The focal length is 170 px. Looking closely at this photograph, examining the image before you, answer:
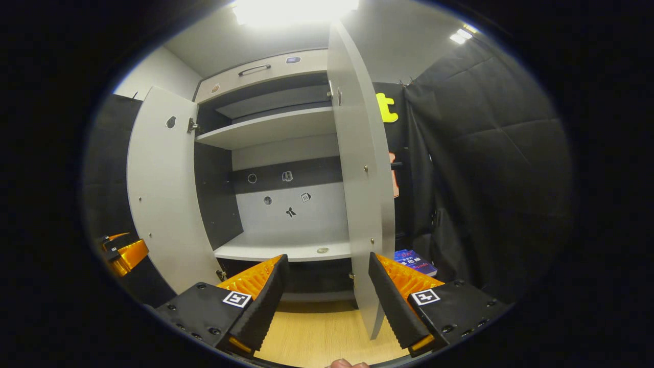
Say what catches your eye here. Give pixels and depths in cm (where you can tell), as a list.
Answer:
- blue book (414,260): 60.1 cm
- wooden floor (317,332)

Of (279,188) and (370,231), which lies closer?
(370,231)

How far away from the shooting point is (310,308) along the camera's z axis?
22.78 inches

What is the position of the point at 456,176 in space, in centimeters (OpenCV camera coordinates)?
(68.7, -7.1, 68.7)

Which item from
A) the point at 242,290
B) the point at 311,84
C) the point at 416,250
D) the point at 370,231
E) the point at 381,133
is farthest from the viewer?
the point at 416,250

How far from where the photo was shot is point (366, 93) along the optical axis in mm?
142

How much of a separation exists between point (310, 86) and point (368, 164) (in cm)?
47.1

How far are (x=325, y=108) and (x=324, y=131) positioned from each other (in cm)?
20.1

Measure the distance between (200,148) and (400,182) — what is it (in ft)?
3.484

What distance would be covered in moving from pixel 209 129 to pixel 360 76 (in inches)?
23.42

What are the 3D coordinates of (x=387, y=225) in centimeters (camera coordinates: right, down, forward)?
(5.8, 4.2, 15.2)

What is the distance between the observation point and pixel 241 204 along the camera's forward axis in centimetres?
66.9

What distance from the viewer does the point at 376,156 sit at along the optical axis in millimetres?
147

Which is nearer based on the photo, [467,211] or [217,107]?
[217,107]

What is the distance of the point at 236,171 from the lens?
655mm

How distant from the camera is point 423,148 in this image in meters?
0.921

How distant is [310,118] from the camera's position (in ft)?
1.389

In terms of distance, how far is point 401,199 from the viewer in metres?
0.980
